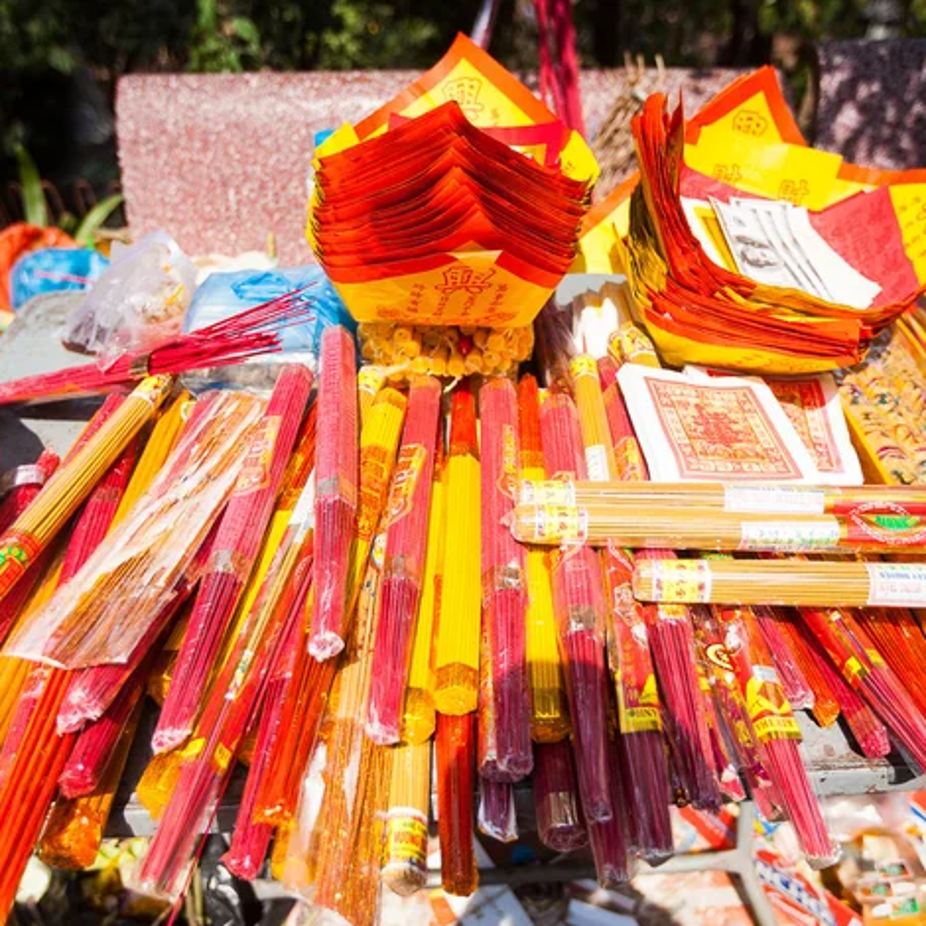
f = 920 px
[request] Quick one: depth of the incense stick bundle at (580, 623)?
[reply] Around 66.1 cm
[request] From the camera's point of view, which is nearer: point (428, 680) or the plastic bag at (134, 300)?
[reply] Point (428, 680)
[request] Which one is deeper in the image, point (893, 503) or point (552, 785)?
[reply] Point (893, 503)
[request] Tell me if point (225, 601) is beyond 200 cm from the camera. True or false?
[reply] False
